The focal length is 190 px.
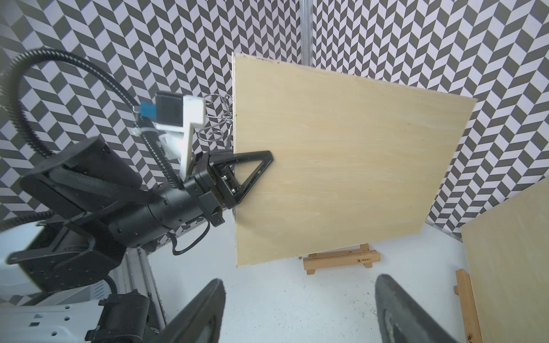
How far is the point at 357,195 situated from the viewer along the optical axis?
0.34 metres

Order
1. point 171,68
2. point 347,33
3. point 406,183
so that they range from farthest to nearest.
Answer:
1. point 347,33
2. point 171,68
3. point 406,183

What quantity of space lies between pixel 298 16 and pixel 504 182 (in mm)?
749

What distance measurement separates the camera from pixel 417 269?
49.7cm

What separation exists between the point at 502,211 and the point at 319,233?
424mm

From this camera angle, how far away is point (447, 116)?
0.33m

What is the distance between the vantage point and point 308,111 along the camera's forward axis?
10.25 inches

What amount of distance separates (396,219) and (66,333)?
0.60m

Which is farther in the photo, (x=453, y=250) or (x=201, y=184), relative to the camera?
(x=453, y=250)

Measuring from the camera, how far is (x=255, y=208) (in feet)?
0.95

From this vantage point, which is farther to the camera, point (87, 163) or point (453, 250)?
point (453, 250)

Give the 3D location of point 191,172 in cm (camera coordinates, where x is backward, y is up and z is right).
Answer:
(-23.1, 0.4, -10.8)

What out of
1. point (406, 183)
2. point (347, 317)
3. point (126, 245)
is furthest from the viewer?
point (347, 317)

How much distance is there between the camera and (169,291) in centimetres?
49.9

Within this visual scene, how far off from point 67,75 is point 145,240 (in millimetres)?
418

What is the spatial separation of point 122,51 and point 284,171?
47.7 centimetres

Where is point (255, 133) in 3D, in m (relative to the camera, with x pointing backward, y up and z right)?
(-0.252, 0.052, -0.034)

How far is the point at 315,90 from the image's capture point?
9.96 inches

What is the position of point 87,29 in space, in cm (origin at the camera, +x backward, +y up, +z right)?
(-39.2, 27.9, -39.7)

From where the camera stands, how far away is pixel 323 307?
1.448 ft

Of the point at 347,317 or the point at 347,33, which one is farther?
the point at 347,33

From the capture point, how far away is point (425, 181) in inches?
14.93

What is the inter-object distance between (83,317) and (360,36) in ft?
2.80
